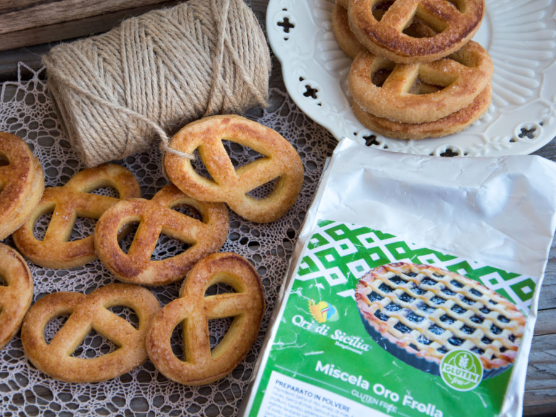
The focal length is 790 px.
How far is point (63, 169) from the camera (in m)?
0.412
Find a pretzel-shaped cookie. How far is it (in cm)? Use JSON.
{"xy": [404, 76], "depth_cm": 37.6}
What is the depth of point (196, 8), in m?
0.386
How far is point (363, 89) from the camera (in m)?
0.378
